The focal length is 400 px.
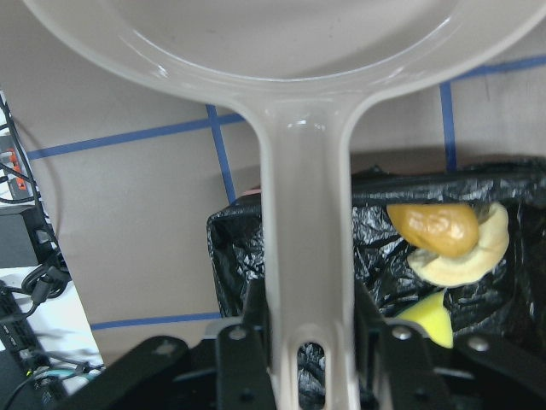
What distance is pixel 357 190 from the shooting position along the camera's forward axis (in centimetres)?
34.0

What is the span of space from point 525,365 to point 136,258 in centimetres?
47.4

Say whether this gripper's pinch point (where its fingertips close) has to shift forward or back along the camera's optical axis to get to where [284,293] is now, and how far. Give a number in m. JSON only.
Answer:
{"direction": "back", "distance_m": 0.020}

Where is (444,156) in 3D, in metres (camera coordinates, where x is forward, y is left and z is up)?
(0.416, -0.171, 0.049)

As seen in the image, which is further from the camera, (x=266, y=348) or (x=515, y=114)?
(x=515, y=114)

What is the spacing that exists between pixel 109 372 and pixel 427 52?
170mm

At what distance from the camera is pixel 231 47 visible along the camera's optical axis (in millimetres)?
183

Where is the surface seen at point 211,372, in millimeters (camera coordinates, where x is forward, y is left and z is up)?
(84, 15, -36)

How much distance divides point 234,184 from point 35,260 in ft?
1.11

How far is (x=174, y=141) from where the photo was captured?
0.45m

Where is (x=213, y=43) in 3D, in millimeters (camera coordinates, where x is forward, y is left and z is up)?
(182, 30, 74)

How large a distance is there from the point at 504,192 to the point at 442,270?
0.11 m

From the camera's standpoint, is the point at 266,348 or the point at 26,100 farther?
the point at 26,100

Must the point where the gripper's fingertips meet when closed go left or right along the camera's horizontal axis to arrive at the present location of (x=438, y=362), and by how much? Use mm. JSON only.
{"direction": "right", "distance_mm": 29}

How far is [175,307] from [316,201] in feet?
1.40

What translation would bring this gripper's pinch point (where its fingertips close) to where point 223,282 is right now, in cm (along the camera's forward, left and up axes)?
(22.0, 6.5, -3.6)

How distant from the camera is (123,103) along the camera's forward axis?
0.44m

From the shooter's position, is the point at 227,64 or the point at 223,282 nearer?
the point at 227,64

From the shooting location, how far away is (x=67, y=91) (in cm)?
44.5

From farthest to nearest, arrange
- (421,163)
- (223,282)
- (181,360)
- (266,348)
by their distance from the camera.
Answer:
(421,163) → (223,282) → (266,348) → (181,360)

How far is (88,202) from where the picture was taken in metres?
0.48

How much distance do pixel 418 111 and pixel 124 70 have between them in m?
0.33

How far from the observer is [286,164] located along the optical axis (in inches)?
5.59

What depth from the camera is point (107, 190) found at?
47.7cm

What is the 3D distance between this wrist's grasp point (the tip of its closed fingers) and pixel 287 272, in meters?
0.03

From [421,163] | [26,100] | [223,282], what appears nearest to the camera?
[223,282]

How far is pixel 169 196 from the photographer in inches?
18.47
